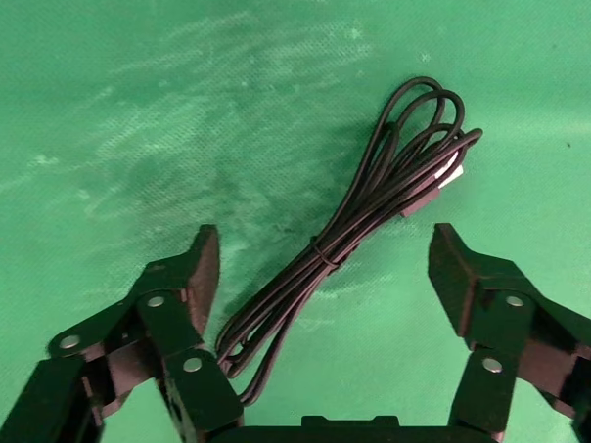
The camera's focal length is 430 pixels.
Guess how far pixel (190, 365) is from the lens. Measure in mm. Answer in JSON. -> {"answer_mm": 89}
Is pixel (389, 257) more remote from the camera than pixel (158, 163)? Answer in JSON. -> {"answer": true}
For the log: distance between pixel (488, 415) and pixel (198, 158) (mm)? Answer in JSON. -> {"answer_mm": 130}
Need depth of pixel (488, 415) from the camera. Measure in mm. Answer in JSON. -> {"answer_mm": 76}
